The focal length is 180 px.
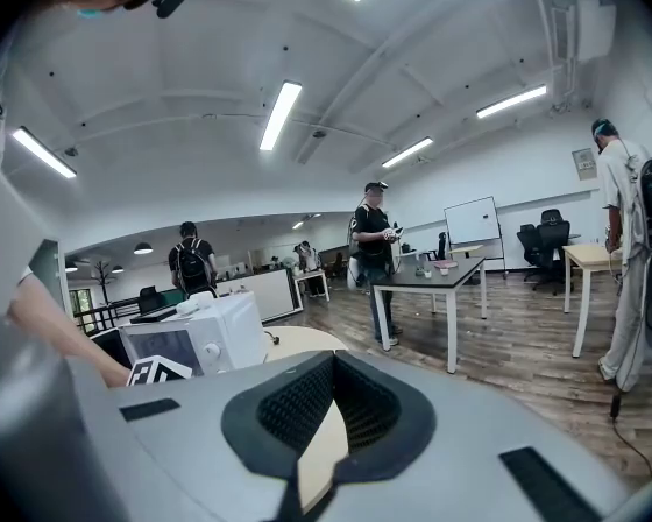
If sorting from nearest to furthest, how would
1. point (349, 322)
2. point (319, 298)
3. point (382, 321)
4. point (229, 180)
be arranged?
1. point (382, 321)
2. point (349, 322)
3. point (229, 180)
4. point (319, 298)

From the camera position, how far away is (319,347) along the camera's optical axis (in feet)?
2.17

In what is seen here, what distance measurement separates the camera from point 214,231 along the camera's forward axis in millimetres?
4772

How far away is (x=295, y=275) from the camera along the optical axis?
177.73 inches

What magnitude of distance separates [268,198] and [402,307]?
3.50 m

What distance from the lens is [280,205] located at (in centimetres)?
378.7

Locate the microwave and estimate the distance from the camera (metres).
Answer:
(191, 332), 0.375 metres

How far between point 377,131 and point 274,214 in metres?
2.93

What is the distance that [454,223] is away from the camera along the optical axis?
379.1 centimetres

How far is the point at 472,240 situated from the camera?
347.3cm

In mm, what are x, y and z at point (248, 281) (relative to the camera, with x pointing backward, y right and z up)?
(-3304, -1519, -394)

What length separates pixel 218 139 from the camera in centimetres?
281.9

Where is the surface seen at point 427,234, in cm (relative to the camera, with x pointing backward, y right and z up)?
(-461.4, 293.7, 77.2)

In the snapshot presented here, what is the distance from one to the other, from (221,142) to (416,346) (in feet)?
15.59

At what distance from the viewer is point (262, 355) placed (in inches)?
23.53

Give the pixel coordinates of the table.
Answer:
[313, 457]

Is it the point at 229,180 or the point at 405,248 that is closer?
the point at 229,180

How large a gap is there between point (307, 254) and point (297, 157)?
8.303 ft

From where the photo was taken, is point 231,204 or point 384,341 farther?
point 231,204
